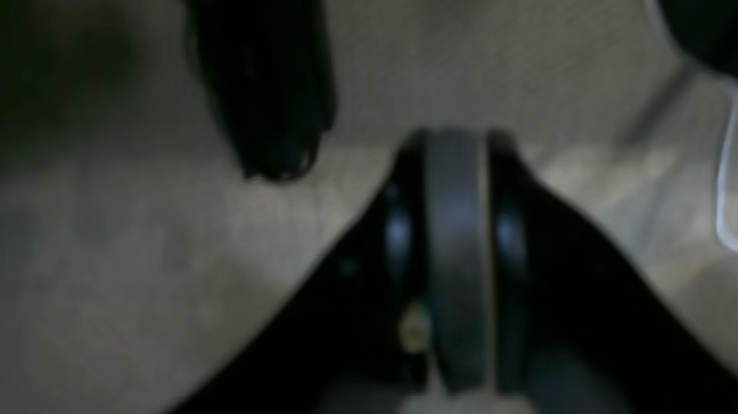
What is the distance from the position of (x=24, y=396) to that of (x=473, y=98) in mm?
790

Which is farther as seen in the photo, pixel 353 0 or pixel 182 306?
pixel 182 306

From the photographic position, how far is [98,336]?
35.94 inches

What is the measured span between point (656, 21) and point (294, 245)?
0.490 meters

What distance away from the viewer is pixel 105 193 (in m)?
0.778

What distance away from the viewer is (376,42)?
2.105 ft

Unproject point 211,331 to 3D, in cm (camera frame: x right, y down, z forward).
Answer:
(-20.7, 17.1, 89.5)

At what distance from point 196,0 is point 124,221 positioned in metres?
0.311

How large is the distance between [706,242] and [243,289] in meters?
0.607

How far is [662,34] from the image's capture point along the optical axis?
0.606 m

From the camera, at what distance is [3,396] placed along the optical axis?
0.995m

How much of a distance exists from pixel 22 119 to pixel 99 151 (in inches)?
3.07

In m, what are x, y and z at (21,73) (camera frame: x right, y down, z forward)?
(-0.343, -0.134, 0.702)

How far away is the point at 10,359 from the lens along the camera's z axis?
3.111 ft

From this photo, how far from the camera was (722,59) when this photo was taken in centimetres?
59.0

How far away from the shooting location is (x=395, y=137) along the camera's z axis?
702 mm

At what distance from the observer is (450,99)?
67.1cm

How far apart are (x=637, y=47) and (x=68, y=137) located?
615 mm

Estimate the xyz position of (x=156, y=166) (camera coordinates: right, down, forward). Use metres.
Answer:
(-0.230, -0.044, 0.752)

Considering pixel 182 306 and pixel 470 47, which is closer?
pixel 470 47
